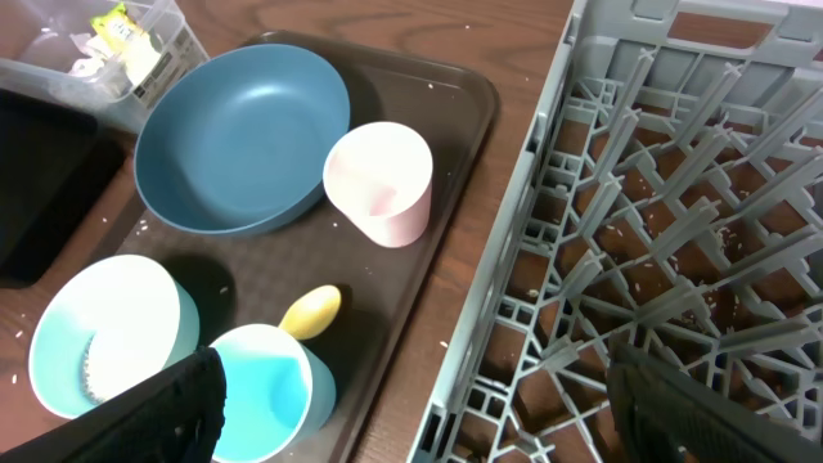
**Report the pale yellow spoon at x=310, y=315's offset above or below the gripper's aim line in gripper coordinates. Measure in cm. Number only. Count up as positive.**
-12.6

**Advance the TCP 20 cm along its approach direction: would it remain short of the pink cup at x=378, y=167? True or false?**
true

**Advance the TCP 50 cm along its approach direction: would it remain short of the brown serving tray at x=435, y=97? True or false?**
false

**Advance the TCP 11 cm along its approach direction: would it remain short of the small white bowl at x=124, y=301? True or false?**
true

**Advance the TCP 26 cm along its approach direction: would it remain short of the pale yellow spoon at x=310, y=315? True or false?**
false

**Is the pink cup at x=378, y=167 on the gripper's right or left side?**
left

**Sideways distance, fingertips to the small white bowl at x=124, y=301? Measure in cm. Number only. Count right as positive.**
-24.0

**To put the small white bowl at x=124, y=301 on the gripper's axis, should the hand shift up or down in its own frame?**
down

